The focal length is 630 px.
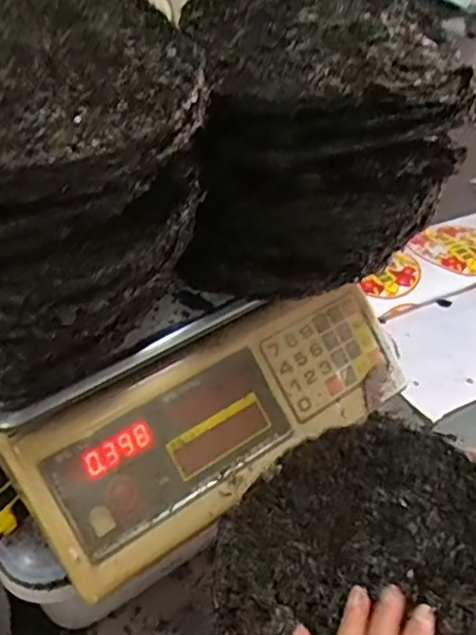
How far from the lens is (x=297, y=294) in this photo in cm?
47.3

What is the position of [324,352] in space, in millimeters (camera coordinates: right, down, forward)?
(72, 29, 527)

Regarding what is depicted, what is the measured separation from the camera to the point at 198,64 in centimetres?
35.1

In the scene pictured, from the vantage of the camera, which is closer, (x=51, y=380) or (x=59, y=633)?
(x=51, y=380)

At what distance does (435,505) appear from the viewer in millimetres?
390

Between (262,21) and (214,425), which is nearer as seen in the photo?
(262,21)

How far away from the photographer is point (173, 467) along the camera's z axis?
1.511 feet

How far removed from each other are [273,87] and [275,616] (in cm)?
32.0

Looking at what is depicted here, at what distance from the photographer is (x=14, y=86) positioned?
318 millimetres

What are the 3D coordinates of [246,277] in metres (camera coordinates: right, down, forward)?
(0.007, -0.028, 0.461)

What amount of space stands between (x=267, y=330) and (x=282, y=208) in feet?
0.404

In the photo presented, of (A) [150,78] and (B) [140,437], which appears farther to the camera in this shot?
(B) [140,437]

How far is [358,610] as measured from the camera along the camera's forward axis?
0.352 metres

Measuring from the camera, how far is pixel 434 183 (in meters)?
0.434

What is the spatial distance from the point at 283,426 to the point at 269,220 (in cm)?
16.7

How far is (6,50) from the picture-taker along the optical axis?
1.120ft

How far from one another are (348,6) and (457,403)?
1.631 feet

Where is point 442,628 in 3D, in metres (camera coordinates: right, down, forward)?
(0.113, 0.173, 0.340)

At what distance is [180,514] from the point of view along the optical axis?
1.482 ft

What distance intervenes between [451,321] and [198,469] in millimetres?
520

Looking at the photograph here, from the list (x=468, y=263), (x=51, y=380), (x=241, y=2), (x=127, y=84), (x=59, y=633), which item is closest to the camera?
(x=127, y=84)

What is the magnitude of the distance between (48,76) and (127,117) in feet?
0.177

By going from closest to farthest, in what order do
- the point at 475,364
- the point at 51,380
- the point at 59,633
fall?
the point at 51,380 < the point at 59,633 < the point at 475,364
